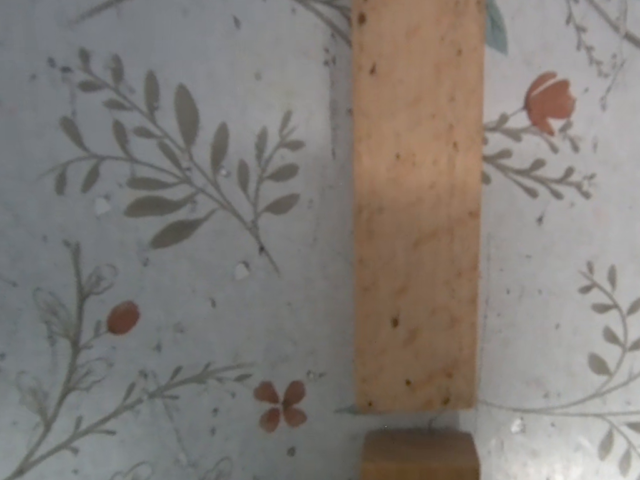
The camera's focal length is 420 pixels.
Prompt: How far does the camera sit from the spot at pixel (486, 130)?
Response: 88 mm.

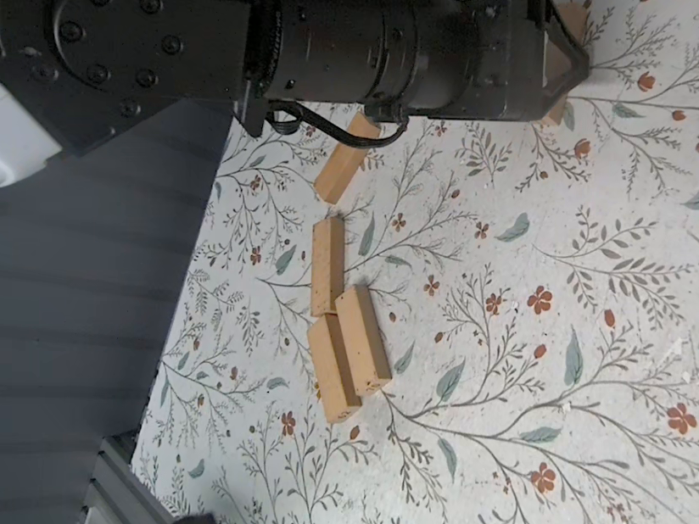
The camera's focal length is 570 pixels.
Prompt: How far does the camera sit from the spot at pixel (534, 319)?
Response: 342 mm.

